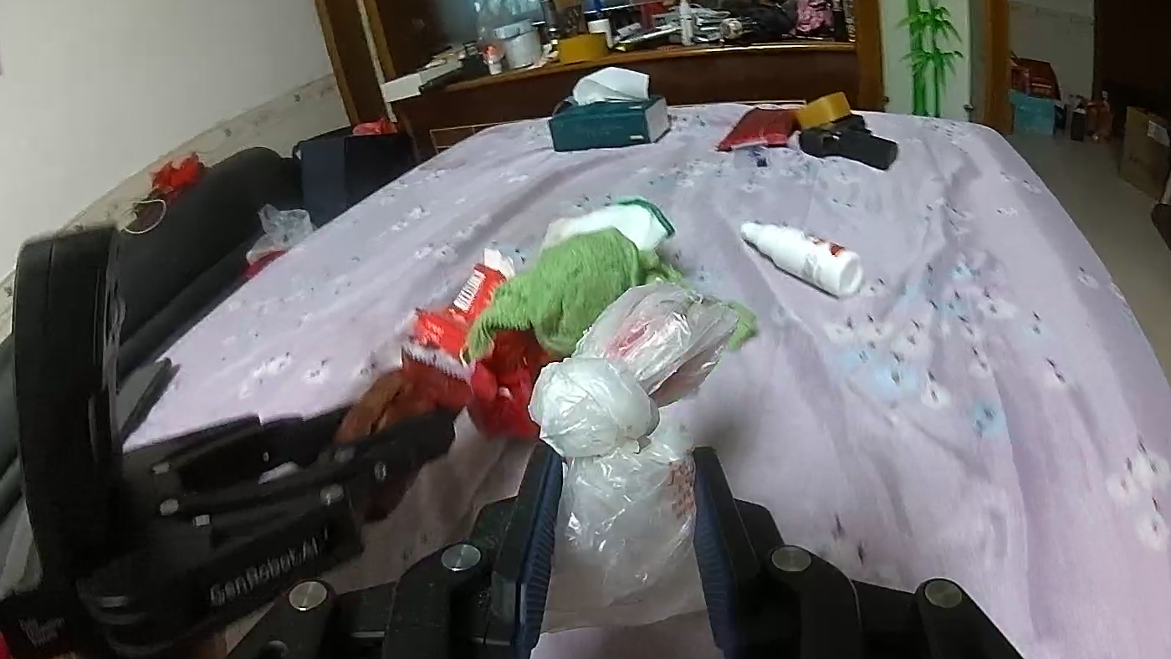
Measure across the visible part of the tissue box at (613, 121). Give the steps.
True size ≈ 16.2 cm
Endpoints: (549, 126), (669, 118)
Size in pixels = √((669 − 549)² + (126 − 118)²) = 120 px
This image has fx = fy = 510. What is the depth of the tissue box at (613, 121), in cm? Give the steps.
Depth = focal length × true size / size in pixels = 510 × 16.2 / 120 = 68.8 cm
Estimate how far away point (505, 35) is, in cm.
103.9
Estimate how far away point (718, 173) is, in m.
0.509
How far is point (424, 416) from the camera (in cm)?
17.6
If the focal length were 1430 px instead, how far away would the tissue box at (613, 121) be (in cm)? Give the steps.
Depth = focal length × true size / size in pixels = 1430 × 16.2 / 120 = 193.1 cm
